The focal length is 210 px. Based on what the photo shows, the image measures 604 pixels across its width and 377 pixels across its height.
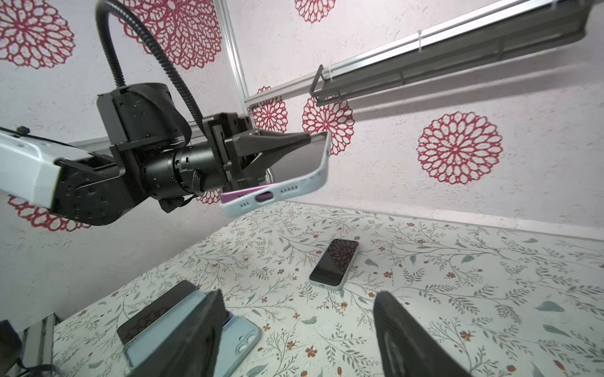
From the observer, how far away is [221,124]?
0.23 m

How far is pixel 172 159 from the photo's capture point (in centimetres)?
23.6

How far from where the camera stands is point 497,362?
0.27m

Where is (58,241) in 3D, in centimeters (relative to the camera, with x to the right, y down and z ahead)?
(-62.9, 12.7, 54.3)

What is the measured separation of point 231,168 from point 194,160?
0.149 feet

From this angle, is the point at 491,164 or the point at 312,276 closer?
the point at 312,276

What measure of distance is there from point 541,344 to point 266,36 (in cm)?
94.9

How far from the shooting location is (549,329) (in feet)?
0.94

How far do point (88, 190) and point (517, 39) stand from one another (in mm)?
613

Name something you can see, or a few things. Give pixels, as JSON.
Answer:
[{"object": "phone", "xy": [294, 163]}]

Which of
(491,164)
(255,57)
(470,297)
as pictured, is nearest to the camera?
(470,297)

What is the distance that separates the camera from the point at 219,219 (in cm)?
87.3

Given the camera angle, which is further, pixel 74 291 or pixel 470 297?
pixel 74 291

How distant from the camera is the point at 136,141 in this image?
226 mm

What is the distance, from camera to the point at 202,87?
78.9 cm

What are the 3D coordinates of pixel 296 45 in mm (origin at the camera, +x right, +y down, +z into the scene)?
(-18, -445, 689)

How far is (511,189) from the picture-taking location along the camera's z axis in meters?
0.49

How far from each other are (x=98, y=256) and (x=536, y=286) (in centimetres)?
99.0
